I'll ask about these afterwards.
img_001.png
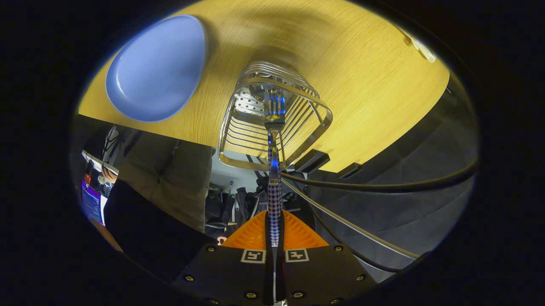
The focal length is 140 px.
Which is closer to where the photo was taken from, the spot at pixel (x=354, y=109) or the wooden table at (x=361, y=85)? The wooden table at (x=361, y=85).
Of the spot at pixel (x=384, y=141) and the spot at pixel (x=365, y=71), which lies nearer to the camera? The spot at pixel (x=365, y=71).
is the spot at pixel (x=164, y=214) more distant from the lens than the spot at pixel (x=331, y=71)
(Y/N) Y.
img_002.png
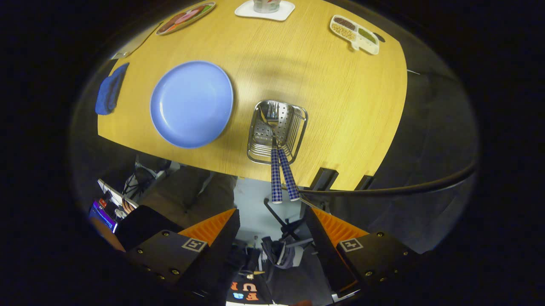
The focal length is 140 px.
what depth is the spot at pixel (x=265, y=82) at 25.4 cm.
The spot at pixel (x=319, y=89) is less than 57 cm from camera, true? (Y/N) Y.
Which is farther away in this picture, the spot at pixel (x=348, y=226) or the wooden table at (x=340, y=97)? The wooden table at (x=340, y=97).
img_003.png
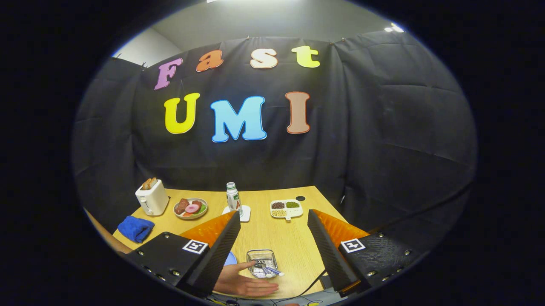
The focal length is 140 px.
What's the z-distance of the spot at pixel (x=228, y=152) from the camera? 83.7 cm.
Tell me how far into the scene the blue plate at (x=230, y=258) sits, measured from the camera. 32.2 cm.
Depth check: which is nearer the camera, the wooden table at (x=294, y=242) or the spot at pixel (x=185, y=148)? The wooden table at (x=294, y=242).
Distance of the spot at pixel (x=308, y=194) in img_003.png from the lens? 82.9 cm.
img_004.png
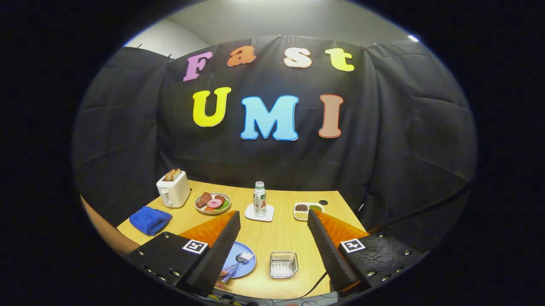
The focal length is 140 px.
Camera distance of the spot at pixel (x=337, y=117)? 76.6 cm.
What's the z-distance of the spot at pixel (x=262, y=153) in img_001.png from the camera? 29.9 cm.
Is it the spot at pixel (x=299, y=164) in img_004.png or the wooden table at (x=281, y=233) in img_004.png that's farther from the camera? The spot at pixel (x=299, y=164) in img_004.png.
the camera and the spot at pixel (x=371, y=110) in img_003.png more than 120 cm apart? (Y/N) N.
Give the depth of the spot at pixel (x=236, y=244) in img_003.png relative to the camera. 41.6 cm.
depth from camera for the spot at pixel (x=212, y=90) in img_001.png 17.4 cm.
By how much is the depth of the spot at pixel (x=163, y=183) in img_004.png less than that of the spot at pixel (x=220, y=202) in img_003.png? 19.9 cm.
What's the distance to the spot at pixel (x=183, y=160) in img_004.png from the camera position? 95.4 cm.
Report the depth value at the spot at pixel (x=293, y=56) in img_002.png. 22.6 cm.
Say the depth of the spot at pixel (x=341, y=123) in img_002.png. 30.4 cm.
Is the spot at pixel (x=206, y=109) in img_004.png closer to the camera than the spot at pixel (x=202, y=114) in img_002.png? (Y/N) N.
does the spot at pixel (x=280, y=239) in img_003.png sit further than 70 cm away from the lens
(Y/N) N.
